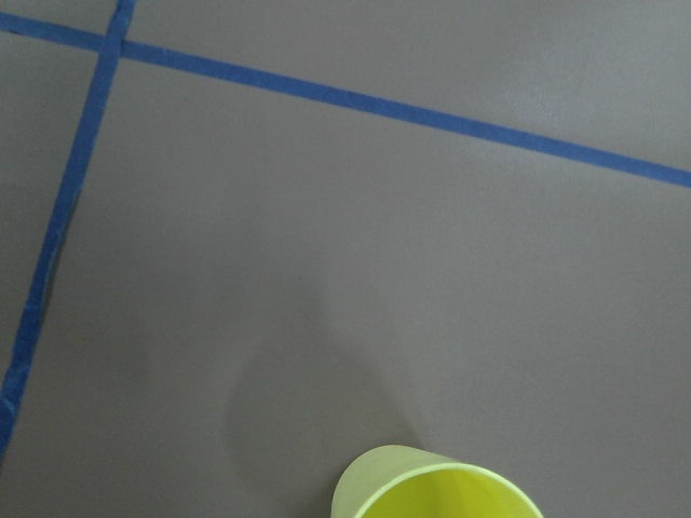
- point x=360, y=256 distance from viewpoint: 25.4 cm
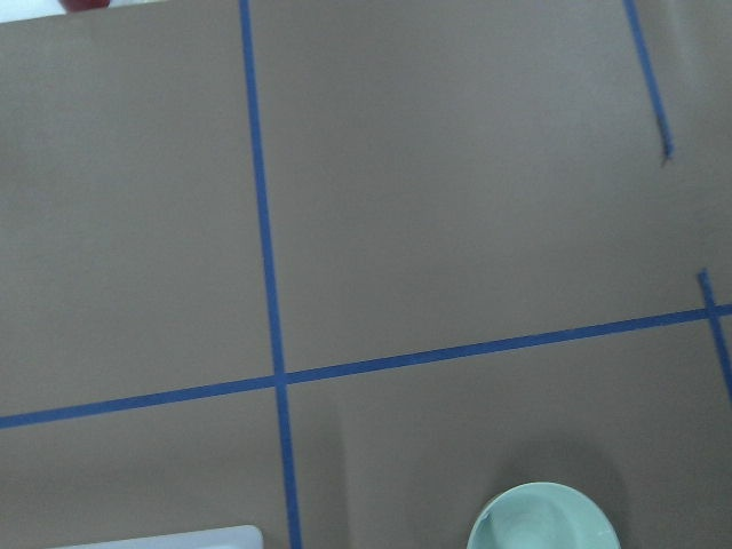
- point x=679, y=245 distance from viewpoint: 50.2 cm
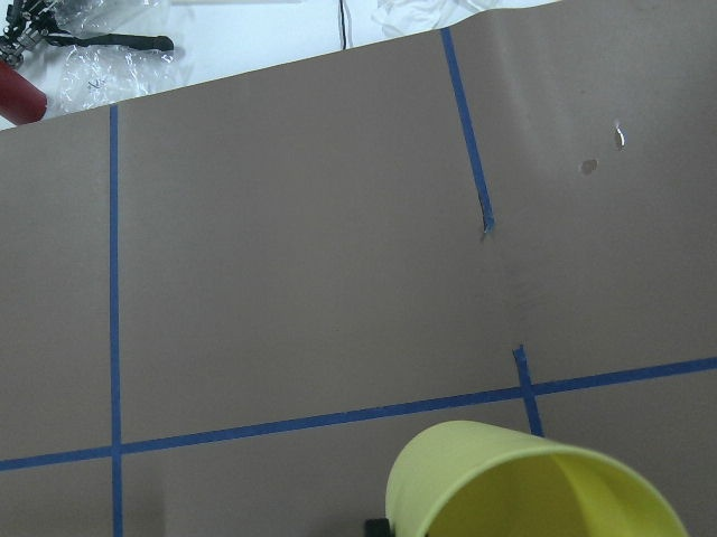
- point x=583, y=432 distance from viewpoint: 45.0 cm
